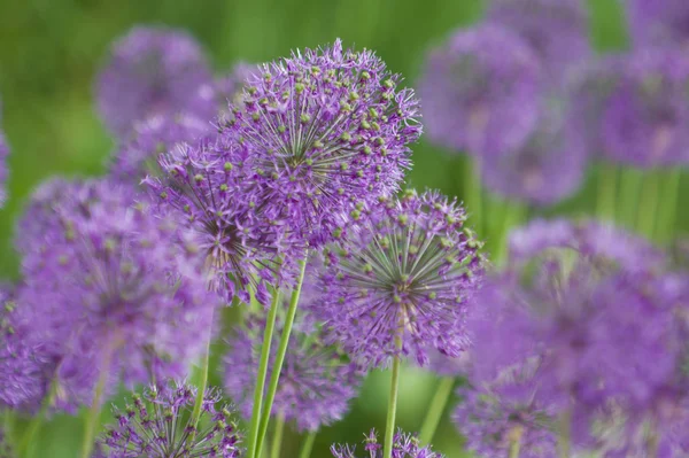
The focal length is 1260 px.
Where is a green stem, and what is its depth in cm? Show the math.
Pixel: (201, 385)
Edge pixels: (192, 442), (214, 308)
Size in the image = √((214 - 192)² + (442 - 308)²) = 136 px
Physical size ≈ 7.1 cm
Distance from the camera = focal length × physical size / size in the image = 1260 × 7.1 / 136 = 65.8 cm
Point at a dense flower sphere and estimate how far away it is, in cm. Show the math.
Pixel: (114, 293)
Edge pixels: (91, 183), (132, 380)
Size in the image = √((132 - 91)² + (380 - 183)²) = 201 px
Physical size ≈ 9.5 cm
Distance from the camera = focal length × physical size / size in the image = 1260 × 9.5 / 201 = 59.6 cm
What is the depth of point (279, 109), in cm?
69.3
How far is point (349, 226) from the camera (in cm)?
70.1
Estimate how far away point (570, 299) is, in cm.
60.8
